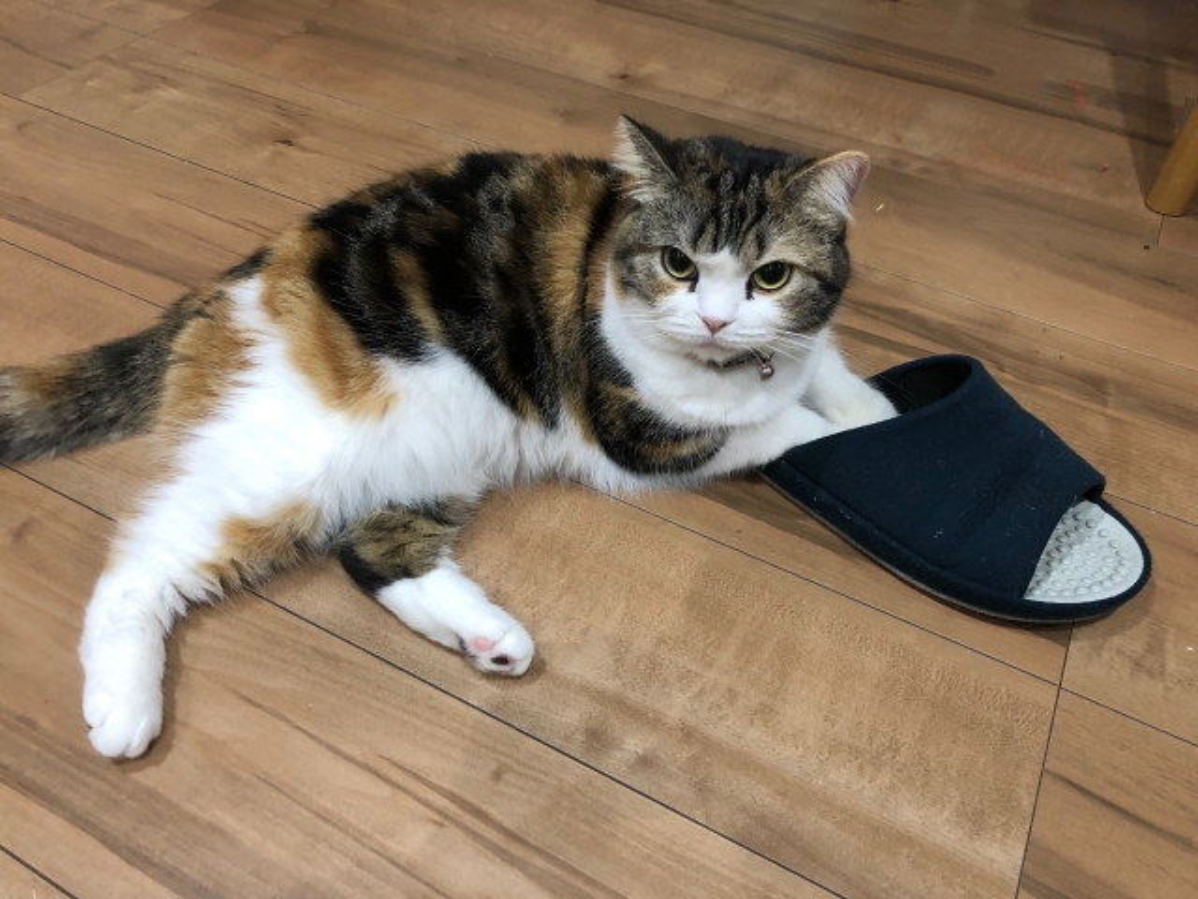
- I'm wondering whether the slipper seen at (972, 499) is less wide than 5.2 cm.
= No.
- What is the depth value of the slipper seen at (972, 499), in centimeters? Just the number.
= 67.9
